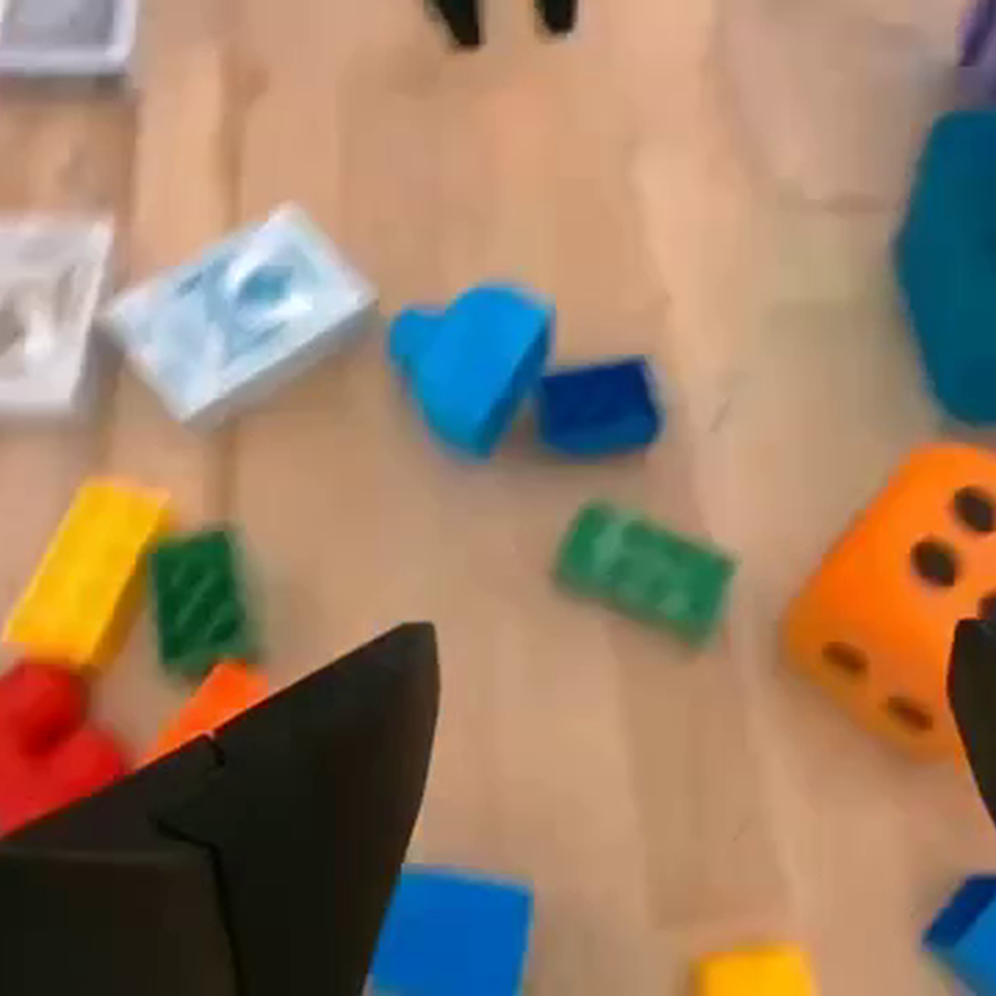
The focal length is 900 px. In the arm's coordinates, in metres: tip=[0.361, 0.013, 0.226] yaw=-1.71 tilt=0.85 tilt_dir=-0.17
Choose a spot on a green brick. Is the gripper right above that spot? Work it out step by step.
Green brick: at (634, 565)
Where the gripper would land: (608, 862)
Offset right in the image ≈ 0.008 m
Offset up in the image ≈ 0.100 m
Image right, in the arm's axes = (cos(yaw), sin(yaw)) = (cos(-1.71), sin(-1.71)) = (-0.139, -0.990)
Image up, in the arm's axes = (-sin(yaw), cos(yaw)) = (0.990, -0.139)
Move = offset right · image right + offset up · image up = 0.008 · (-0.139, -0.990) + 0.100 · (0.990, -0.139) = (0.098, -0.022) m
Goal = tip + move = (0.361, 0.013) + (0.098, -0.022) = (0.459, -0.009) m
Length of the move = √(0.098² + (-0.022)²) = 0.100 m
Lined up (within 0.02 m)? 0.100 ≥ 0.02, so no
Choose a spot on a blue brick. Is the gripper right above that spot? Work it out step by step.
Blue brick: at (468, 349)
Where the gripper would land: (608, 862)
Offset right in the image ≈ -0.058 m
Offset up in the image ≈ 0.184 m
Image right, in the arm's axes = (cos(yaw), sin(yaw)) = (cos(-1.71), sin(-1.71)) = (-0.139, -0.990)
Image up, in the arm's axes = (-sin(yaw), cos(yaw)) = (0.990, -0.139)
Move = offset right · image right + offset up · image up = -0.058 · (-0.139, -0.990) + 0.184 · (0.990, -0.139) = (0.190, 0.032) m
Goal = tip + move = (0.361, 0.013) + (0.190, 0.032) = (0.551, 0.045) m
Length of the move = √(0.190² + 0.032²) = 0.193 m
Lined up (within 0.02 m)? 0.193 ≥ 0.02, so no
